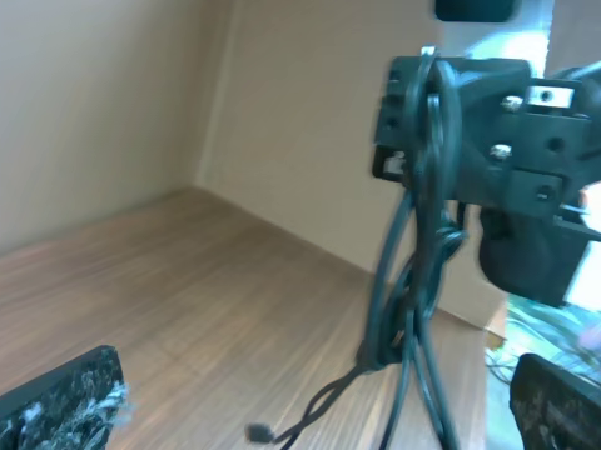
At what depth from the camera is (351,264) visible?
3.173 feet

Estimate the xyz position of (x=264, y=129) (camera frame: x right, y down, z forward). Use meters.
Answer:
(-0.083, -0.227, 0.970)

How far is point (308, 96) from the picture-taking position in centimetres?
90.1

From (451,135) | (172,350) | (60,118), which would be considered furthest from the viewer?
(60,118)

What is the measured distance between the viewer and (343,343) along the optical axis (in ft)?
2.350

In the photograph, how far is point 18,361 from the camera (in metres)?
0.514

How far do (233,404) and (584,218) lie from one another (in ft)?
1.542

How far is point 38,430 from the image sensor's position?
0.070 meters

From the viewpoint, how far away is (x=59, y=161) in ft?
2.304

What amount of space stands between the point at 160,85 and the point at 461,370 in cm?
80.6

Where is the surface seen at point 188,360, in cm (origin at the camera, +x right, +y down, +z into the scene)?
(-16.0, 19.5, 58.9)

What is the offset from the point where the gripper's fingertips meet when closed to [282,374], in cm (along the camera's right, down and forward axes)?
(-3.1, 19.3, 52.0)

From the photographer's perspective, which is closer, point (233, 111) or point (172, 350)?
point (172, 350)

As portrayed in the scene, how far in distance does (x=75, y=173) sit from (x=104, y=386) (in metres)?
0.755

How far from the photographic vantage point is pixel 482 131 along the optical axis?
0.187 metres

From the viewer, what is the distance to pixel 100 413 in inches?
3.46

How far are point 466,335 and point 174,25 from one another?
862mm

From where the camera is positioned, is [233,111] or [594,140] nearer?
[594,140]

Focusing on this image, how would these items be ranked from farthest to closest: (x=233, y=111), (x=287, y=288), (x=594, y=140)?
(x=233, y=111)
(x=287, y=288)
(x=594, y=140)

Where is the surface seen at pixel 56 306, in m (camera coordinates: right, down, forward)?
(-0.354, 0.120, 0.607)

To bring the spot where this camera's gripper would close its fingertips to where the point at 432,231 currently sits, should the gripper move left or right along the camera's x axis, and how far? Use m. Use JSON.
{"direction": "right", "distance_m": 0.046}

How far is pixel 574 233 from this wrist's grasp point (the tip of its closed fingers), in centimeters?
22.1

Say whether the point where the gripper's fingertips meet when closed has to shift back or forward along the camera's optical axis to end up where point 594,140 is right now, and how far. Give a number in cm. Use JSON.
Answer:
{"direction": "forward", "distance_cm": 13.3}

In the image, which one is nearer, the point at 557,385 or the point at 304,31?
the point at 557,385

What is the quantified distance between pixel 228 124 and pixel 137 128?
9.56 inches

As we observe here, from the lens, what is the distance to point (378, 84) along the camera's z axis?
0.829 meters

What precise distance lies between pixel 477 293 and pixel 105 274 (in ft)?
2.427
